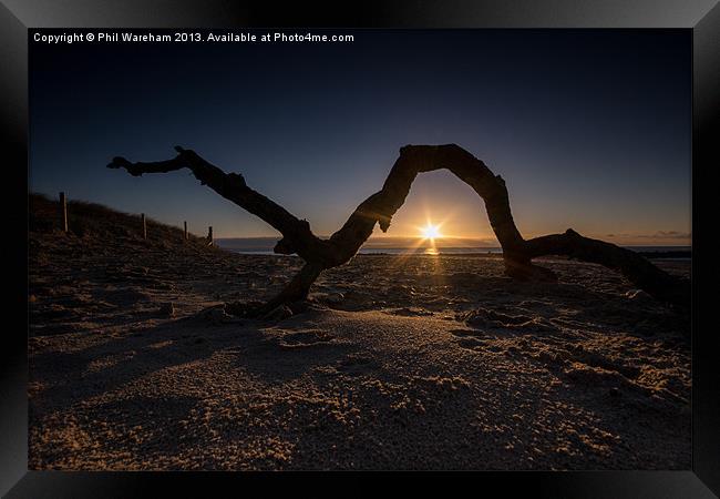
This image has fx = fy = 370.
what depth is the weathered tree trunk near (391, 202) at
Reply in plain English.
The weathered tree trunk near (391, 202) lies at roughly 1583 mm from the camera.
